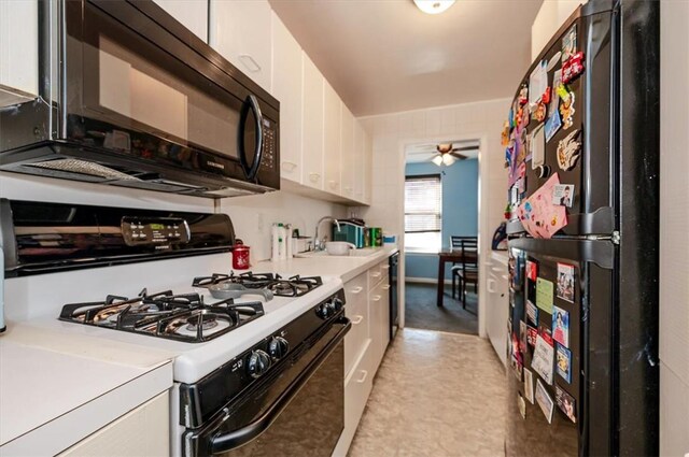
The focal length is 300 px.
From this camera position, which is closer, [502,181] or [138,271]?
[138,271]

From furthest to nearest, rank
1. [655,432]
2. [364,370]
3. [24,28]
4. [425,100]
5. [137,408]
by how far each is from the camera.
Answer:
[425,100], [364,370], [655,432], [24,28], [137,408]

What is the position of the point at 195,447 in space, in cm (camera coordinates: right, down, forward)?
(-24, 36, 48)

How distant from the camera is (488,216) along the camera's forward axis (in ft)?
9.62

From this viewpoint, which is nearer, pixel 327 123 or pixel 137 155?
pixel 137 155

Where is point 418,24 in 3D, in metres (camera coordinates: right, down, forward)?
(0.45, -1.24, 1.80)

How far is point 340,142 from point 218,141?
4.74 ft

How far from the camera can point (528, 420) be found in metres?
1.00

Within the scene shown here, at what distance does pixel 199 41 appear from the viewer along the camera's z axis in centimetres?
84

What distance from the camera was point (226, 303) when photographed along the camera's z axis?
792 mm

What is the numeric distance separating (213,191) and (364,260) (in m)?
0.90

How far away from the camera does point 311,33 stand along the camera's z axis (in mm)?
1916

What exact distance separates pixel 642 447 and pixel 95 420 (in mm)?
1091

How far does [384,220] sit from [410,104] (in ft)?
4.00

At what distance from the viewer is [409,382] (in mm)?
2105

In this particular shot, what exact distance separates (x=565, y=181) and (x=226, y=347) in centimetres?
90

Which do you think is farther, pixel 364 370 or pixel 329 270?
pixel 364 370

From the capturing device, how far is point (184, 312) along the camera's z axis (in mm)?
684

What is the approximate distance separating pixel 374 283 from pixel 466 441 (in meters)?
0.95

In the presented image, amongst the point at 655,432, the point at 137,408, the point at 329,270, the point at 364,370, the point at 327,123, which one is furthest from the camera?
the point at 327,123

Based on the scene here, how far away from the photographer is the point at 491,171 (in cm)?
294

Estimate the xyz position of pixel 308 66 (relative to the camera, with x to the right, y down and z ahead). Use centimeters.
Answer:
(-21, -92, 169)

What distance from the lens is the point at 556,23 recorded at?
1.12m
